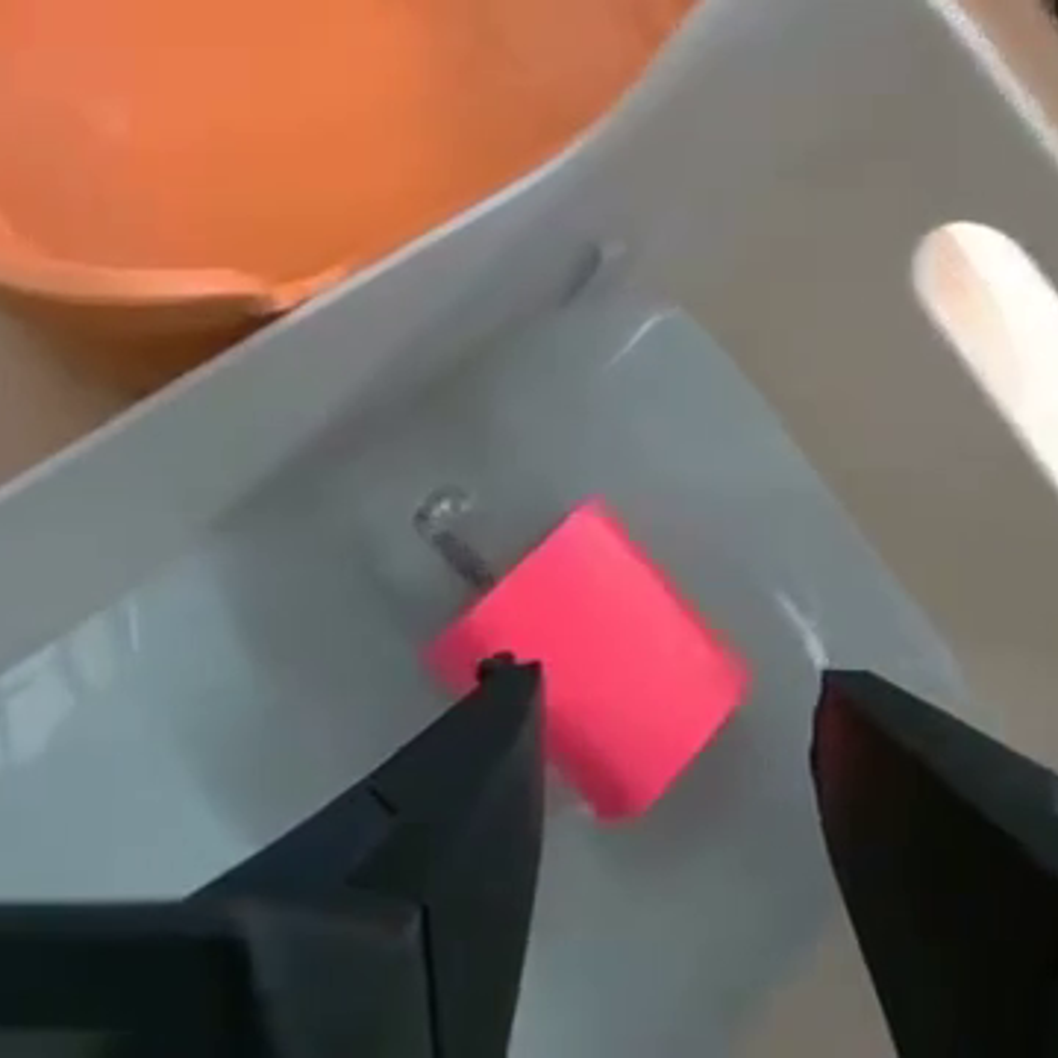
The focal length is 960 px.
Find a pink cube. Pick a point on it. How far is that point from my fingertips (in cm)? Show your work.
Where the fingertips would meet: at (689, 695), depth: about 10.9 cm
Pink cube: at (589, 697), depth: about 13.6 cm
Ahead = object depth - fingertip depth = 13.6 - 10.9 = 2.7 cm
Right of the fingertips: about -1.2 cm
Down from the fingertips: about 0.5 cm
Total distance = sqrt(ahead^2 + right^2 + down^2) = sqrt(2.7^2 + (-1.2)^2 + 0.5^2) = 3.0 cm
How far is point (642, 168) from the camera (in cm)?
14.5
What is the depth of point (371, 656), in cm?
16.2
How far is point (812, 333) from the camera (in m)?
0.174
